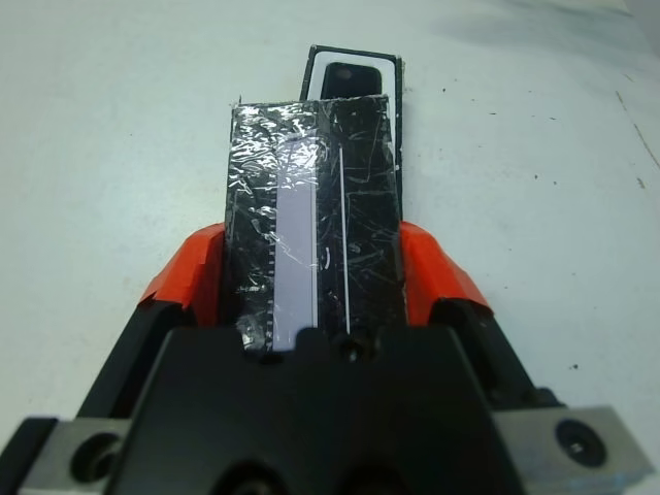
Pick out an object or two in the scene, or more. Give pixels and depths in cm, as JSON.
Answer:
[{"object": "lid", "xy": [312, 218], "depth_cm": 10.9}]

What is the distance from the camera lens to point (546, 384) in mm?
117

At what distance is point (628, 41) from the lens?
0.704 feet

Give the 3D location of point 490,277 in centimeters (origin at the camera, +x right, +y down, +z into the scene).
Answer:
(7.8, 0.8, 13.5)

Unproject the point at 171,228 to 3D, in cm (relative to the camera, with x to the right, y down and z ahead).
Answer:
(-6.3, -1.4, 14.1)

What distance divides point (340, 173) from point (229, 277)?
54mm

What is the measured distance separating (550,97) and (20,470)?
0.268 m

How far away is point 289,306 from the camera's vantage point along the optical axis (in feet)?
0.329

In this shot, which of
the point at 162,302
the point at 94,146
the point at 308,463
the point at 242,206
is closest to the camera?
the point at 308,463

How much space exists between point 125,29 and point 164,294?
21.8cm

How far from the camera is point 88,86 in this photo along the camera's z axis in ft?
0.584

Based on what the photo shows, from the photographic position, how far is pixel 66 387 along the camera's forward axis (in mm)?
113

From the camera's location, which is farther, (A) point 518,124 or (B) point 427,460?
(A) point 518,124

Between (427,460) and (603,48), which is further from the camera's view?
(603,48)

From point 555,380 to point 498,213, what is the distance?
0.246ft

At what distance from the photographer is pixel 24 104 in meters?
0.171

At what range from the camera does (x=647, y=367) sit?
12.0cm

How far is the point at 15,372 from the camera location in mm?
113
